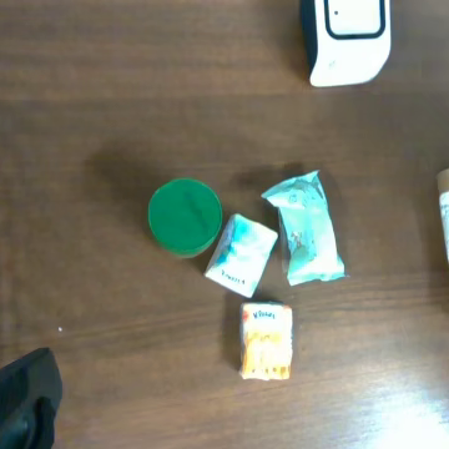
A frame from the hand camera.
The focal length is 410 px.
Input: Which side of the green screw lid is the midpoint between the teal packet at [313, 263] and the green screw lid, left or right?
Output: Right
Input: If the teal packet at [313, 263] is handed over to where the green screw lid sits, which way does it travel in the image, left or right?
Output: Left
